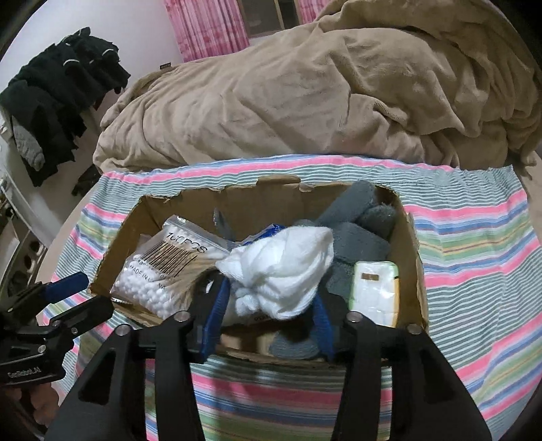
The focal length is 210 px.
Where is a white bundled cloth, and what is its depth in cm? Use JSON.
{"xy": [279, 271], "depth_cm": 9.4}
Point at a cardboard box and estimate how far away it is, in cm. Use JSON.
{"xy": [277, 199], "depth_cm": 17.2}
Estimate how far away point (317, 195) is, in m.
0.16
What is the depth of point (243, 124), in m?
0.29
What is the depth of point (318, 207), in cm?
16.5
